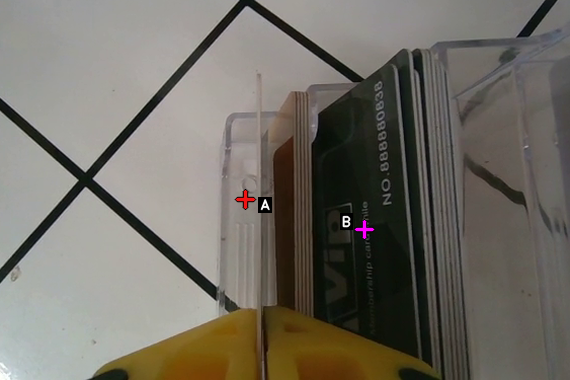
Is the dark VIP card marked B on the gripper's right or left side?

right

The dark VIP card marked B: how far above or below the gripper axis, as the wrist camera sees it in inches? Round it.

up: 1

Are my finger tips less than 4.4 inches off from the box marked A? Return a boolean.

True

